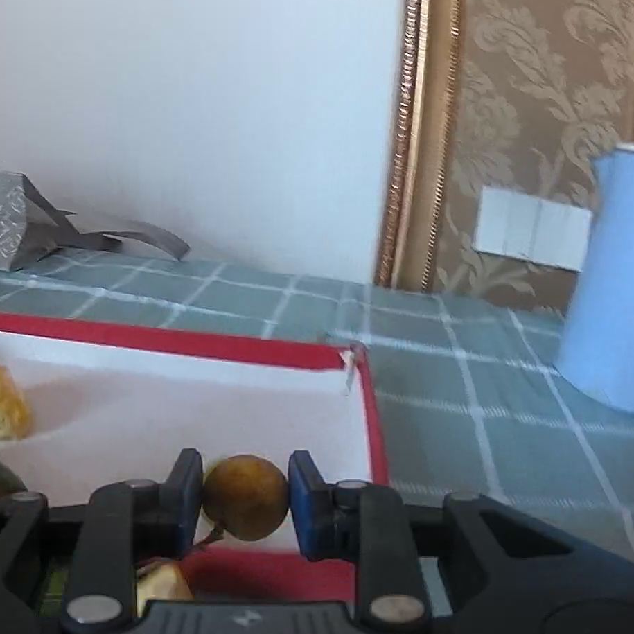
<question>What does the small brown fruit @ (244, 488) measure across? Roughly is fine.</question>
<answer>~0.02 m.</answer>
